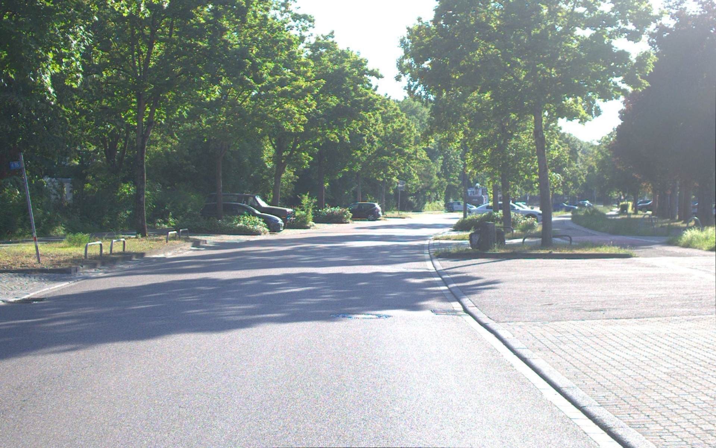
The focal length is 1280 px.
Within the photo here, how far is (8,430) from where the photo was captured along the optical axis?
27.9 ft

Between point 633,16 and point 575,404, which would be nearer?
point 575,404

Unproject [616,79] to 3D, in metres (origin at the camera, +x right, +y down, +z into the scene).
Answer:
(7.14, -3.81, 35.01)

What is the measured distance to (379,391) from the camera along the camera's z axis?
10423 mm

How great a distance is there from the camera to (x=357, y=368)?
12.0 m

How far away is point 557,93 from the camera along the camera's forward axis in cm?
3468

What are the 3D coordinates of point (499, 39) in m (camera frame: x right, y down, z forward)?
(3.81, -4.75, 33.93)

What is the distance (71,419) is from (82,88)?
3041cm

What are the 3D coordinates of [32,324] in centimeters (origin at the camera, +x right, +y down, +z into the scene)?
(-419, 135, 1654)

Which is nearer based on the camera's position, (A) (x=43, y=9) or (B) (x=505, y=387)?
(B) (x=505, y=387)

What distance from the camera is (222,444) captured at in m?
7.99

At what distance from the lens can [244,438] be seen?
27.1 ft

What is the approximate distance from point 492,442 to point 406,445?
2.02 feet

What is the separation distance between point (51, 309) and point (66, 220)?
32.3 meters

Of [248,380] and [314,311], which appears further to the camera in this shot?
[314,311]

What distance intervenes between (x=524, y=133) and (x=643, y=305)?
33245 millimetres

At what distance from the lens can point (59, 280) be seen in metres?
26.0

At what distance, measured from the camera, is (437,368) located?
39.5 feet

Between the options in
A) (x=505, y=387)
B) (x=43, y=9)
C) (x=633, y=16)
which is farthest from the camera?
(x=633, y=16)

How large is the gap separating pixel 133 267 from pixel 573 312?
14936mm

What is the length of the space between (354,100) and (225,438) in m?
65.8

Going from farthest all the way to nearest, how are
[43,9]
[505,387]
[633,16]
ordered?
[633,16] > [43,9] > [505,387]

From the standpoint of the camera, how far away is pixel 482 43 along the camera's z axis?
34.0 meters
